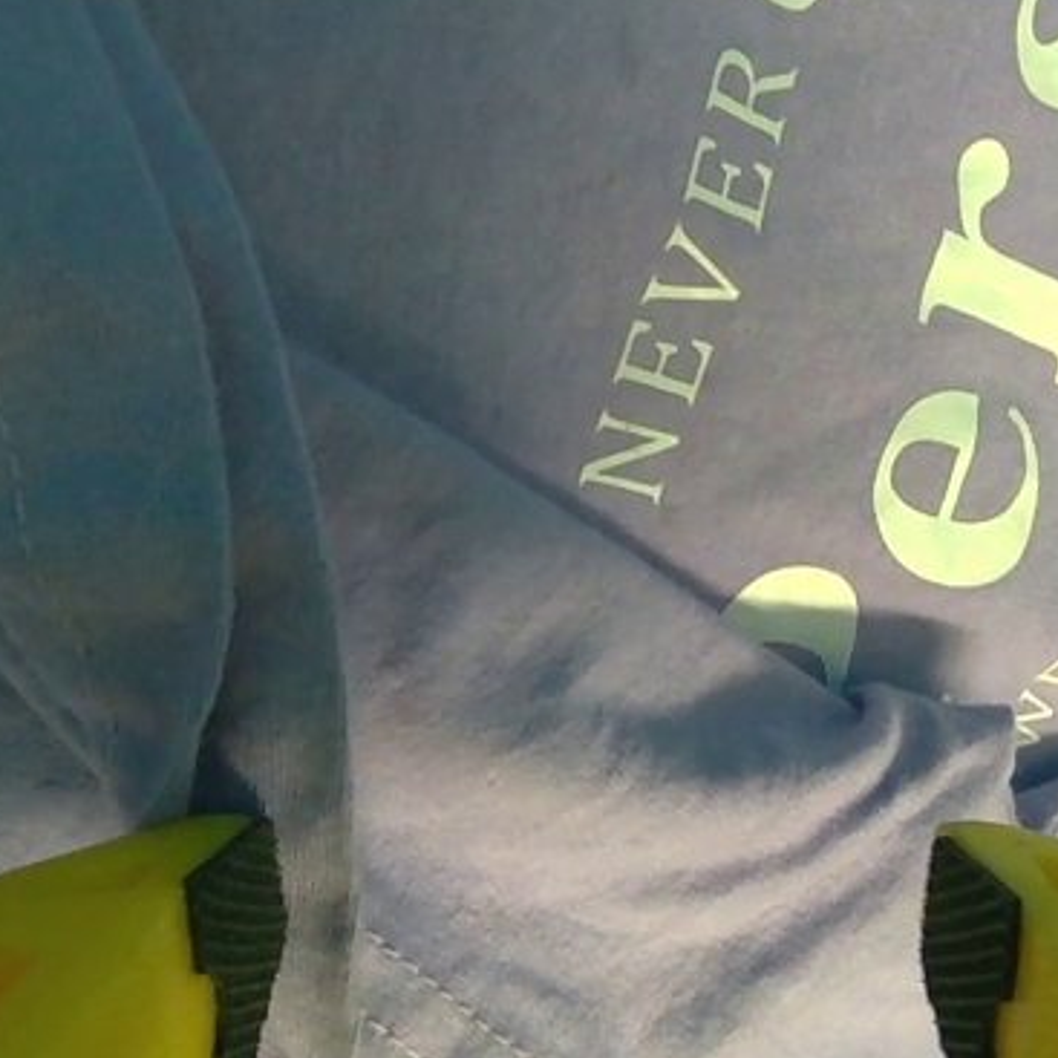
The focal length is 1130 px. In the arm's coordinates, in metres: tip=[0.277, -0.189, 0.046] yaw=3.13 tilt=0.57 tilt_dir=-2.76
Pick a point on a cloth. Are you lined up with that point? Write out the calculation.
Cloth: pixel (609, 756)
Going straight down, the gripper lands at: (469, 744)
Offset right in the image ≈ 0.015 m
Offset up in the image ≈ -0.005 m
Image right, in the arm's axes = (cos(yaw), sin(yaw)) = (cos(3.13), sin(3.13)) = (-1.000, 0.012)
Image up, in the arm's axes = (-sin(yaw), cos(yaw)) = (-0.012, -1.000)
Move = offset right × image right + offset up × image up = 0.015 × (-1.000, 0.012) + (-0.005) × (-0.012, -1.000) = (-0.015, 0.005) m
Goal = tip + move = (0.277, -0.189) + (-0.015, 0.005) = (0.262, -0.184) m
Distance to move = √((-0.015)² + 0.005²) = 0.016 m
Lined up (within 0.02 m)? 0.016 < 0.02, so yes
